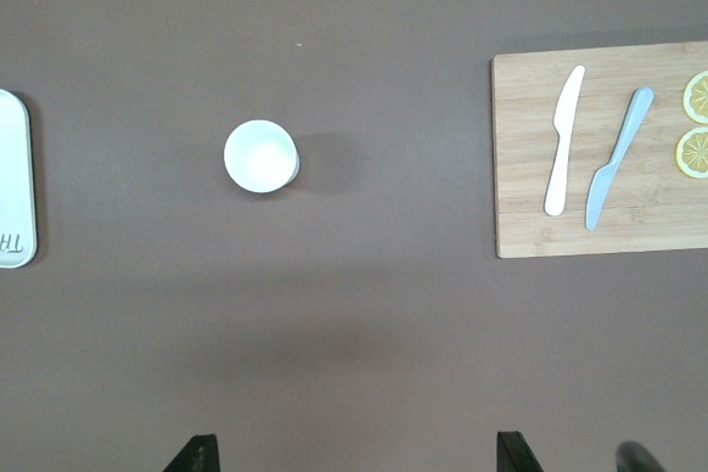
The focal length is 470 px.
range to the white cup at (259, 151) from gripper tips	17 inches
